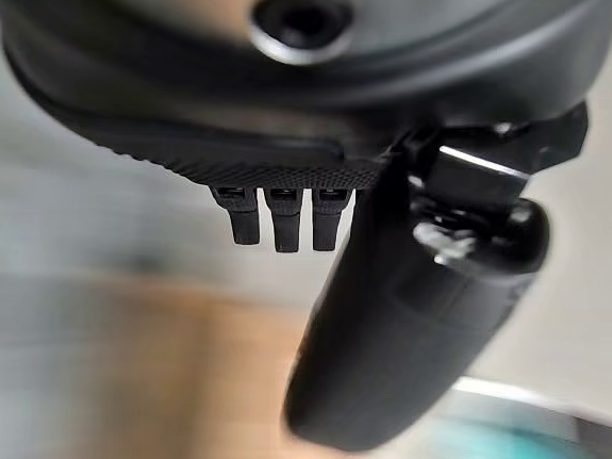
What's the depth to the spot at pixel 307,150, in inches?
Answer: I'd estimate 2.6 inches.
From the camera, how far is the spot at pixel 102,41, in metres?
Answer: Estimated at 0.050 metres.
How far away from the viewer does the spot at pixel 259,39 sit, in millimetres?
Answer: The depth is 50 millimetres.
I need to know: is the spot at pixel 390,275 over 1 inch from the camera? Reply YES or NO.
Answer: YES
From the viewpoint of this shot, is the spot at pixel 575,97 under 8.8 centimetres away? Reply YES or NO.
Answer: YES
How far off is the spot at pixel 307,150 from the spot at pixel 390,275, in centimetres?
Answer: Around 3.0 centimetres.
